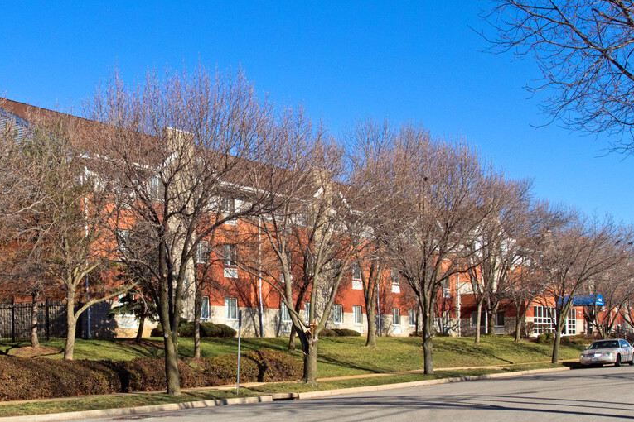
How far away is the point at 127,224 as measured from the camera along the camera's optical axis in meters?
23.6

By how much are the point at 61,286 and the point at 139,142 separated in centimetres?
1054

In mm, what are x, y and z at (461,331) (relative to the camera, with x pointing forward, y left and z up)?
(71378, -12369, -10416)

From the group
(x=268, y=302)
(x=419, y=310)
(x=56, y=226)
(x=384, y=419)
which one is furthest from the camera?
(x=419, y=310)

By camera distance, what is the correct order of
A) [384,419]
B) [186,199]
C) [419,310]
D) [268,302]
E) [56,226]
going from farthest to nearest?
[419,310], [268,302], [56,226], [186,199], [384,419]

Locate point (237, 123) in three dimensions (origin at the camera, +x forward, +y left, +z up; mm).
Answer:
(21219, 2100, 2306)

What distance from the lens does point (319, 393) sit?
25.1 metres

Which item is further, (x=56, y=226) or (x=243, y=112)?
(x=56, y=226)

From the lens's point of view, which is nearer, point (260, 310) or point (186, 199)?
point (186, 199)

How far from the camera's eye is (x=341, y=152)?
1054 inches

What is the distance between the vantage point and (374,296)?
136ft

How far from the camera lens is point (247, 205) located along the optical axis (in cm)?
2565

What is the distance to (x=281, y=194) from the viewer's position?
2393cm

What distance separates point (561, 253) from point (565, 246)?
420mm

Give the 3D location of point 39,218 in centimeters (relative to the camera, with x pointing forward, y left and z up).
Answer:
(2582, 909, -23)

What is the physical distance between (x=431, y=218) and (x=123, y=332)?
1610 centimetres

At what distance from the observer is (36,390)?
65.4 ft

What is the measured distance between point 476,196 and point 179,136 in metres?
16.3

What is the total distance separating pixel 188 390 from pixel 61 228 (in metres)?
6.60

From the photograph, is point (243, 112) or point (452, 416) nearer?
point (452, 416)

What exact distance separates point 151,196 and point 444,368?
22110 millimetres

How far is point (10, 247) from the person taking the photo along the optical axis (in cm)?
2860

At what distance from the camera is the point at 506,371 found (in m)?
37.9
